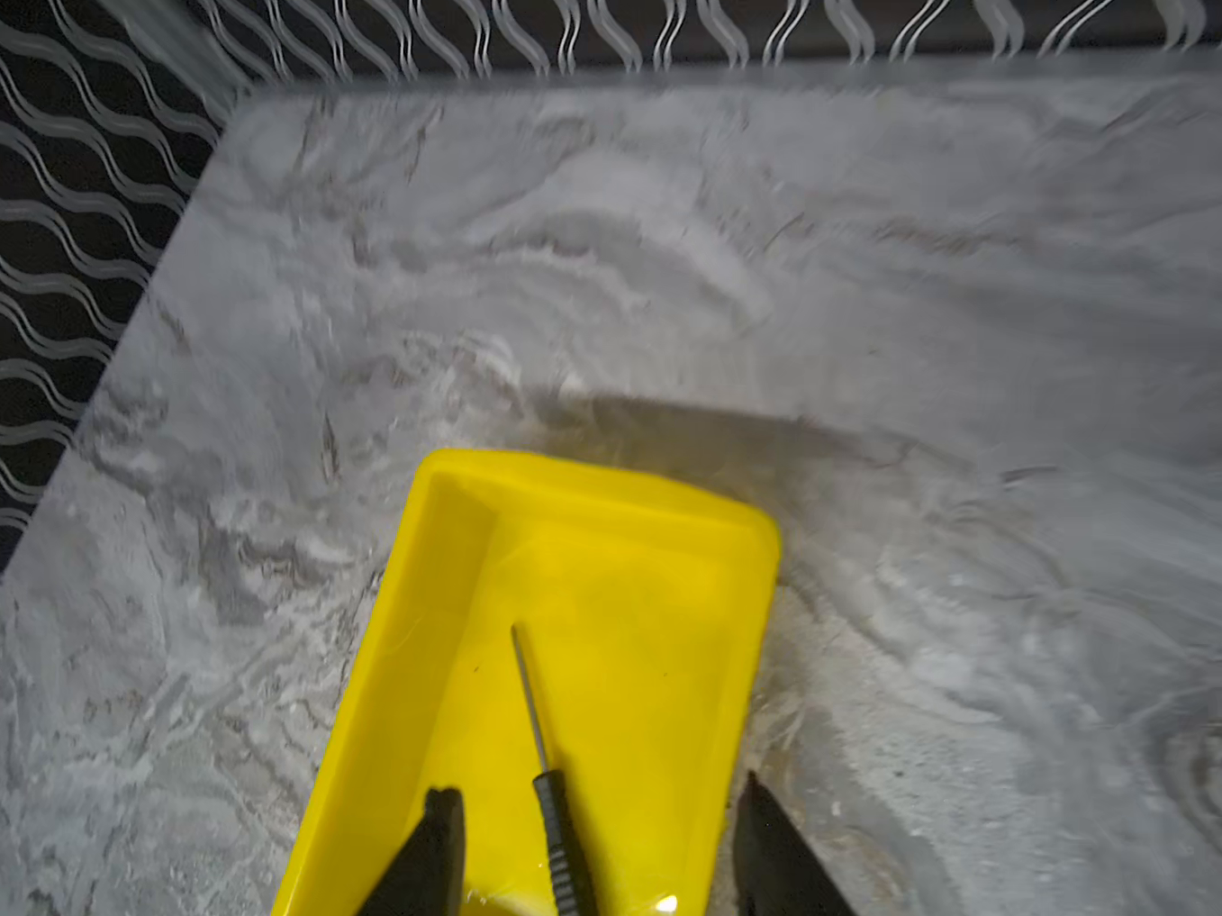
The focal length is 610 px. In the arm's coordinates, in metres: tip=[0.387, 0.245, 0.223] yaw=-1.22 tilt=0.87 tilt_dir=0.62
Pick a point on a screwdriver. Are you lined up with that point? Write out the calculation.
Screwdriver: at (574, 888)
Going straight down, the gripper lands at: (755, 771)
Error right in the image ~ -0.086 m
Error up in the image ~ -0.048 m
Image right, in the arm's axes = (cos(yaw), sin(yaw)) = (cos(-1.22), sin(-1.22)) = (0.344, -0.939)
Image up, in the arm's axes = (-sin(yaw), cos(yaw)) = (0.939, 0.344)
Move = error right * image right + error up * image up = -0.086 * (0.344, -0.939) + (-0.048) * (0.939, 0.344) = (-0.075, 0.064) m
Goal = tip + move = (0.387, 0.245) + (-0.075, 0.064) = (0.312, 0.309) m
Distance to move = sqrt((-0.075)**2 + 0.064**2) = 0.099 m
Lined up (within 0.02 m)? 0.099 >= 0.02, so no
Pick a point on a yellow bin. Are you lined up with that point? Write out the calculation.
Yellow bin: at (628, 566)
Going straight down, the gripper lands at: (755, 771)
Error right in the image ~ -0.062 m
Error up in the image ~ 0.095 m
Image right, in the arm's axes = (cos(yaw), sin(yaw)) = (cos(-1.22), sin(-1.22)) = (0.344, -0.939)
Image up, in the arm's axes = (-sin(yaw), cos(yaw)) = (0.939, 0.344)
Move = error right * image right + error up * image up = -0.062 * (0.344, -0.939) + 0.095 * (0.939, 0.344) = (0.068, 0.091) m
Goal = tip + move = (0.387, 0.245) + (0.068, 0.091) = (0.455, 0.336) m
Distance to move = sqrt(0.068**2 + 0.091**2) = 0.114 m
Lined up (within 0.02 m)? 0.114 >= 0.02, so no
